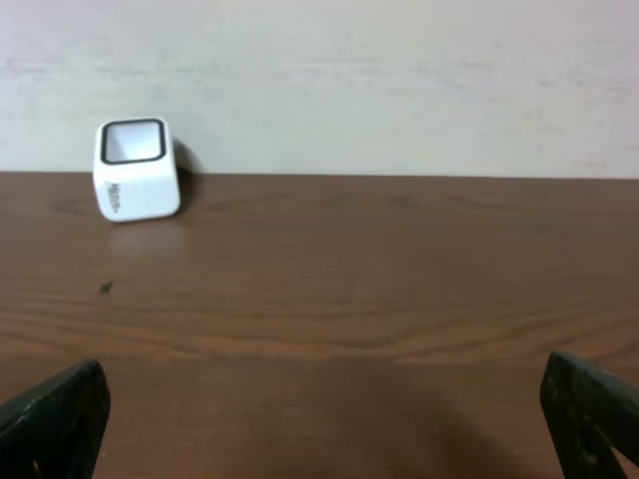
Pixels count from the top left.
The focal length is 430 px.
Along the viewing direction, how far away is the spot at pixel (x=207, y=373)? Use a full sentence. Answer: In camera coordinates, the spot at pixel (x=207, y=373) has a depth of 31.0 cm.
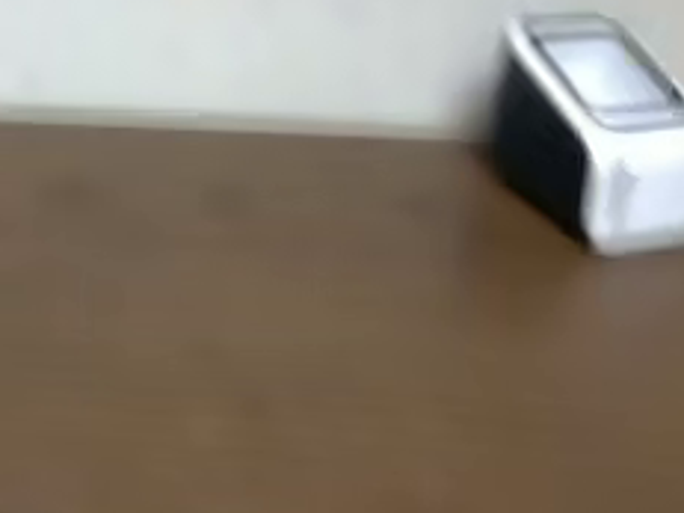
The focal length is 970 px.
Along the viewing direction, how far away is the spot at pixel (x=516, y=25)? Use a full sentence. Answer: In camera coordinates, the spot at pixel (x=516, y=25) has a depth of 56.2 cm.
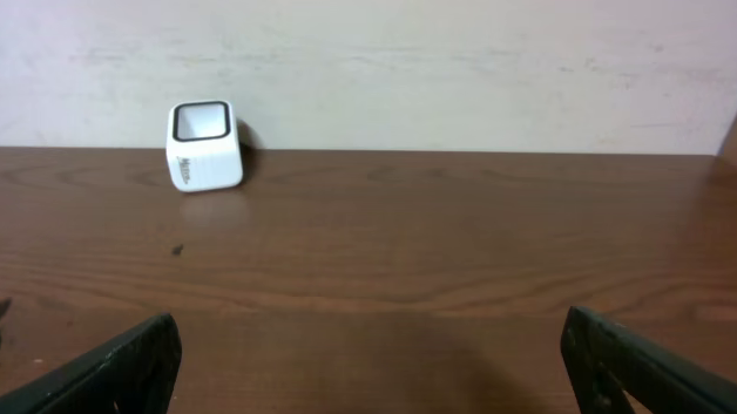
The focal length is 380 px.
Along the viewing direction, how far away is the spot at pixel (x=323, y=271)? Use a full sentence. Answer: In camera coordinates, the spot at pixel (x=323, y=271) has a depth of 36.5 cm.
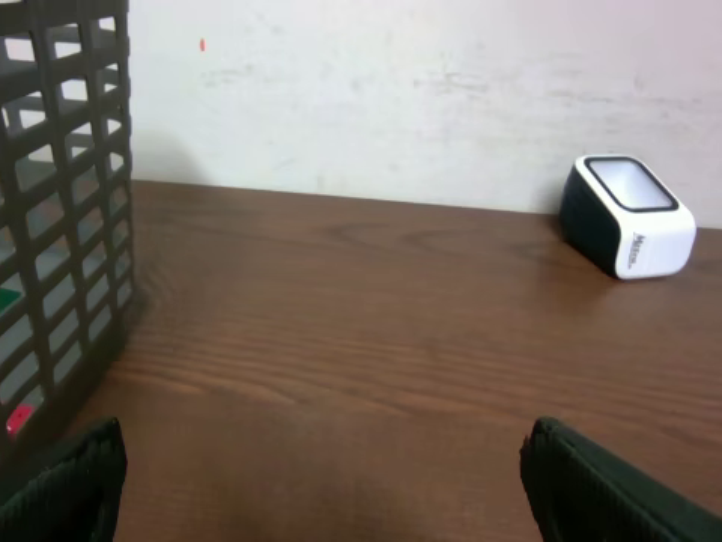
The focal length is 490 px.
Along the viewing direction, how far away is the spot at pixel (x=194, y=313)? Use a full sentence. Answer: In camera coordinates, the spot at pixel (x=194, y=313) has a depth of 38.8 cm.
